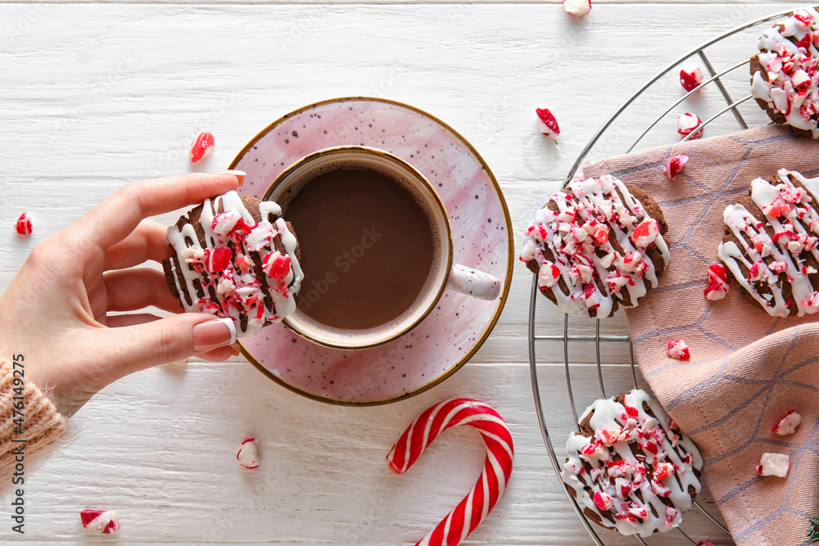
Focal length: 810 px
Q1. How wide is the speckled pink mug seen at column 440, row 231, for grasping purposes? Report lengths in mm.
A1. 95 millimeters

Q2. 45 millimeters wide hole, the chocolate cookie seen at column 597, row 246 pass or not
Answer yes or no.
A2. no

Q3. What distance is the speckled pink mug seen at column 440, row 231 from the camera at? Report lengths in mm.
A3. 396 millimeters

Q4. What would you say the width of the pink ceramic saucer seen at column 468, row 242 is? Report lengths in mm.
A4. 156 millimeters

